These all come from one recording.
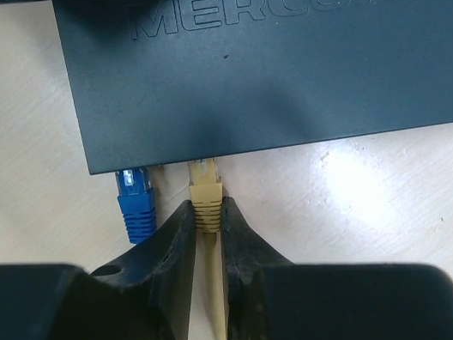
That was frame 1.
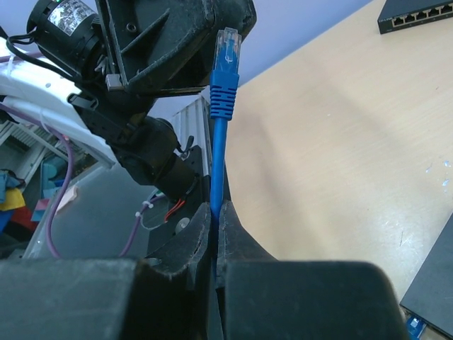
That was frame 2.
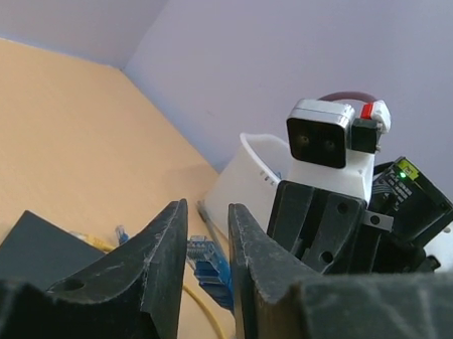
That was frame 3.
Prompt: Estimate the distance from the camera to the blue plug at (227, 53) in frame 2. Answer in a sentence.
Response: The camera is 13.5 cm from the blue plug at (227, 53) in frame 2.

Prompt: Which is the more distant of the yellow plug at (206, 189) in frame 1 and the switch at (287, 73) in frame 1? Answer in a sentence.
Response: It would be the yellow plug.

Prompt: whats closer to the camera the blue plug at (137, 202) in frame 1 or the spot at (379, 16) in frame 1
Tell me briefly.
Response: the spot at (379, 16) in frame 1

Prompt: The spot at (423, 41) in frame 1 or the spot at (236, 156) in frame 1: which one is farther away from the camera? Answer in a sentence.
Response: The spot at (236, 156) in frame 1 sits farther back.

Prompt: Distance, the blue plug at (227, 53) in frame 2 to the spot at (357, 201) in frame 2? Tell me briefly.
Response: Around 23.4 cm, point to point.

